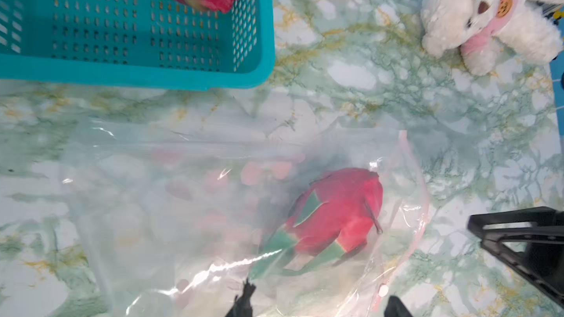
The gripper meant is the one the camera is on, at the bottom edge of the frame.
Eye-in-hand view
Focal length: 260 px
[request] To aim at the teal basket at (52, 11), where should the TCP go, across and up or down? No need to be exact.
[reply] left by 11 inches; up by 4 inches
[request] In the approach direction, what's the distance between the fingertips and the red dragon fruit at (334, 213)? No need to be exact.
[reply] 7 inches
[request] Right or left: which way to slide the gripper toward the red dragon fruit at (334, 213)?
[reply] right
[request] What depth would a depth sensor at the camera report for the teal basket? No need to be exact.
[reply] 11 inches
